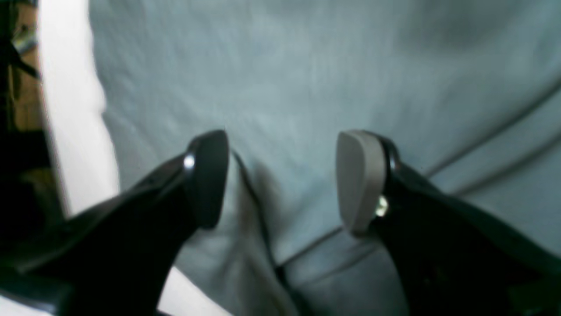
nearest pick (the t-shirt at (307, 66), the spot at (186, 188)): the spot at (186, 188)
depth of the spot at (496, 188): 99 millimetres
foreground pick, the spot at (183, 98) vs the spot at (516, 206): the spot at (516, 206)
more distant: the spot at (100, 150) or the spot at (335, 95): the spot at (100, 150)
viewer distance to the spot at (387, 292): 125 millimetres
